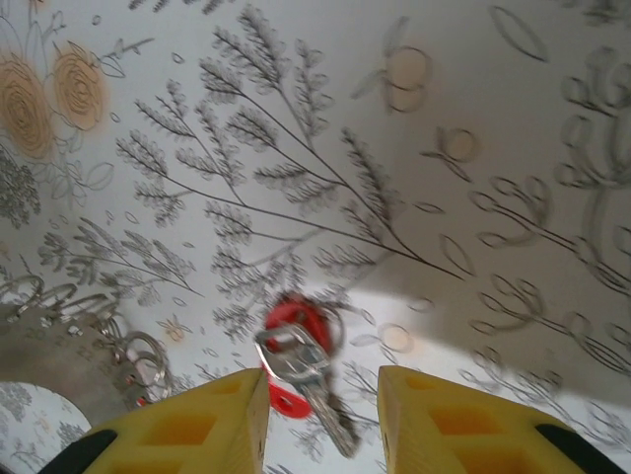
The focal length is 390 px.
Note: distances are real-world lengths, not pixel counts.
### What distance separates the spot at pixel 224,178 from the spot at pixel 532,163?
Approximately 8.4 cm.

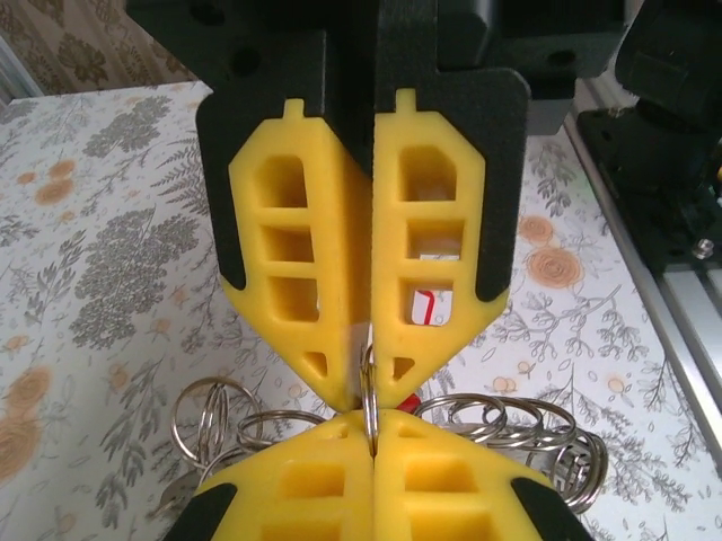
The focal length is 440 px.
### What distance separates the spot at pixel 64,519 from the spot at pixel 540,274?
Approximately 34.6 cm.

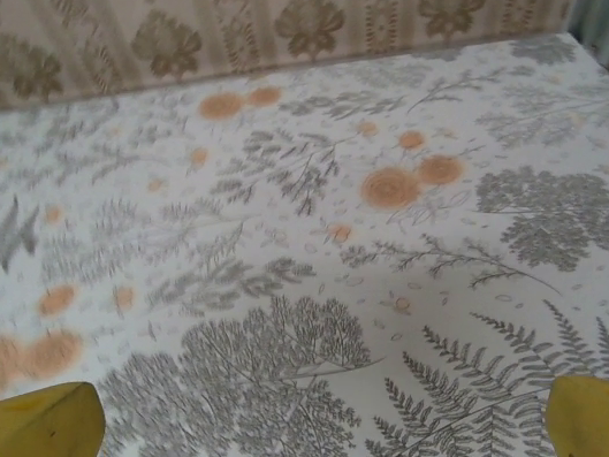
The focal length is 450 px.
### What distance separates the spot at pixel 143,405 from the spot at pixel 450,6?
Approximately 44.0 cm.

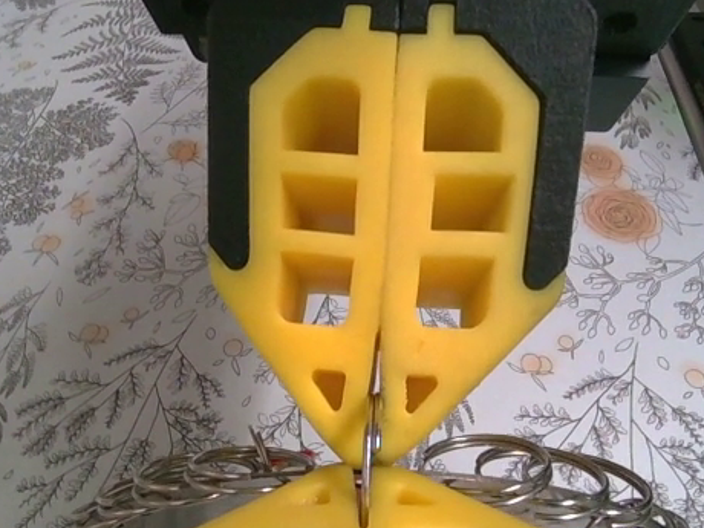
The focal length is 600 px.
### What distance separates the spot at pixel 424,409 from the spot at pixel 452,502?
Approximately 1.4 cm.

